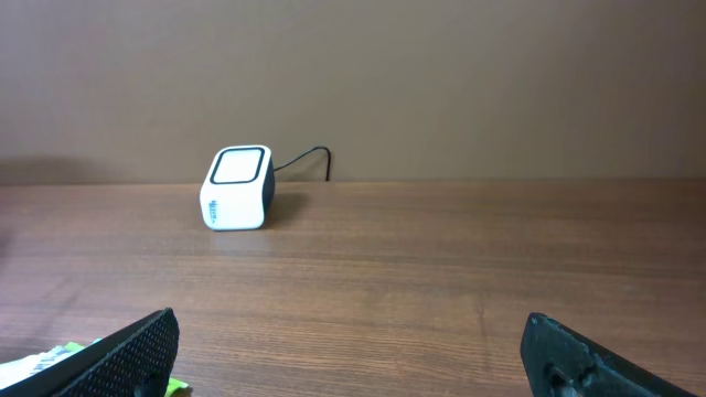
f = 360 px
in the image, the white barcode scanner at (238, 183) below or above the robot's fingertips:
above
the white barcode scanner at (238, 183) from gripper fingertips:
43.2 cm
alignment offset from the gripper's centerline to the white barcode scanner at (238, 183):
left by 15.6 cm; down by 11.7 cm
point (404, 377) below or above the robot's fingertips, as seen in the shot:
below
